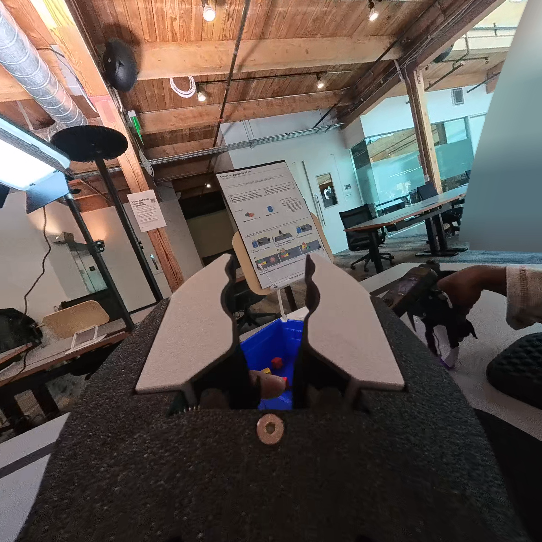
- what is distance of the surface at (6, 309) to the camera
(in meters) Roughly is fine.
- It's about 3.49 m away.
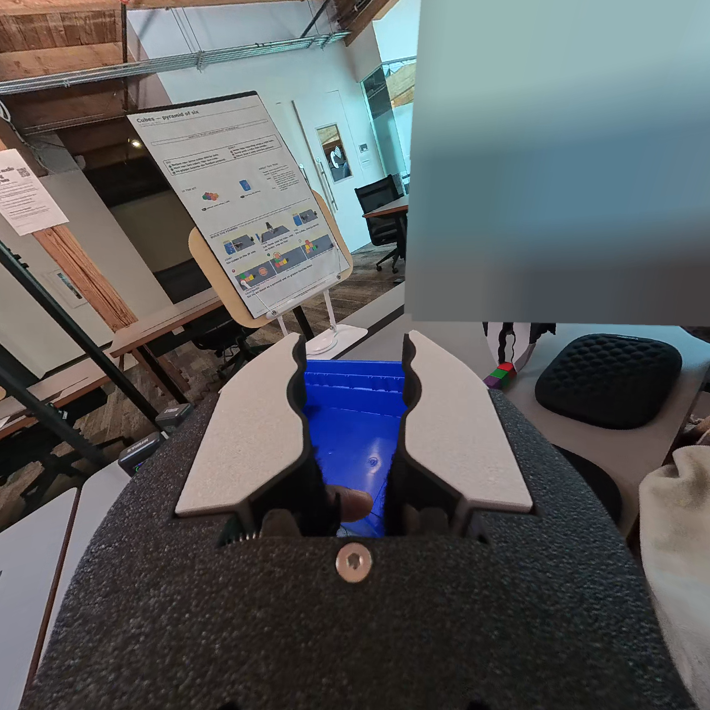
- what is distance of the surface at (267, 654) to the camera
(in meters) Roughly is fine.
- It's about 0.04 m away.
